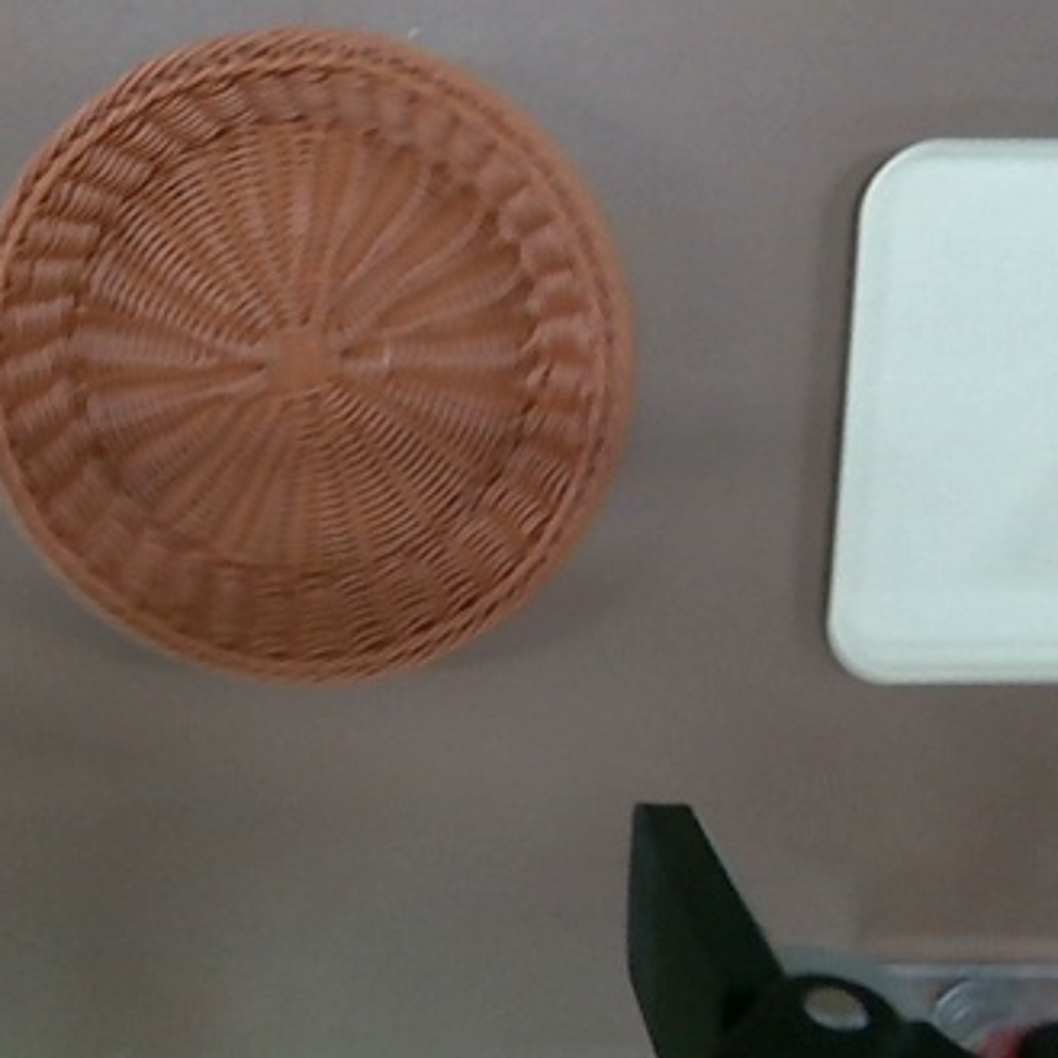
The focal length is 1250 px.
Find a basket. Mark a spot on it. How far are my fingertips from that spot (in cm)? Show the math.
Where the fingertips would meet: at (273, 821), depth: about 16.3 cm
Basket: at (303, 348), depth: about 59.2 cm
Ahead = object depth - fingertip depth = 59.2 - 16.3 = 42.9 cm
Right of the fingertips: about -1.7 cm
Down from the fingertips: about -8.7 cm
Distance = sqrt(ahead^2 + right^2 + down^2) = sqrt(42.9^2 + (-1.7)^2 + (-8.7)^2) = 43.8 cm
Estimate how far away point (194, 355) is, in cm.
59.3
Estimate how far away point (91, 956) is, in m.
0.68
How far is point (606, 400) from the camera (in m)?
0.55
